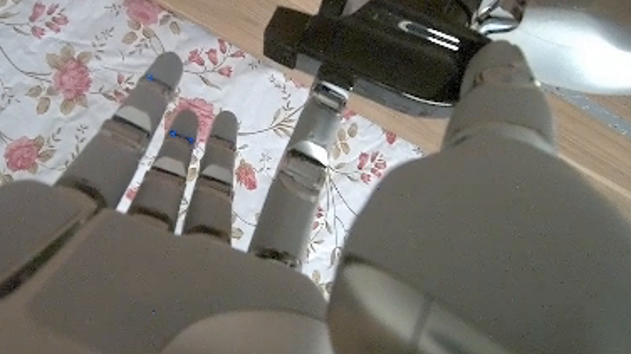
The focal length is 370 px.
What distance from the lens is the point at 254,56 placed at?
608 millimetres

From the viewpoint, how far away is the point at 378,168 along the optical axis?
692 millimetres

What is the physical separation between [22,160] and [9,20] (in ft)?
0.658

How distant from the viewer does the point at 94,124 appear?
1.685ft

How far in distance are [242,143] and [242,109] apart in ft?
0.171

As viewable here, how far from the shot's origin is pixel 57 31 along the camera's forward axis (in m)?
0.504

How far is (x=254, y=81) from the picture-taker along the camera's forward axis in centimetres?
61.4

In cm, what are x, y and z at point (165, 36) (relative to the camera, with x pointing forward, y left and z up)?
(56.5, 24.6, 21.4)

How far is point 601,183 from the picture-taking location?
25.16 inches

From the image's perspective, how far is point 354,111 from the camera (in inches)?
26.56

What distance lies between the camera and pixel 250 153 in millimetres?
606

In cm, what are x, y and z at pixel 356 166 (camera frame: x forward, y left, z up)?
(67.7, -6.5, 1.8)

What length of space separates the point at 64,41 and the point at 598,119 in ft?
2.368

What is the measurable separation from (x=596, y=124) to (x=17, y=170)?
756mm

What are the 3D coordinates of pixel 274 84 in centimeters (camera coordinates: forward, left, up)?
(62.8, 7.3, 14.6)

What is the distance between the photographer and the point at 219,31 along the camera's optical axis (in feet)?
1.881

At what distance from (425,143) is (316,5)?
33.1cm
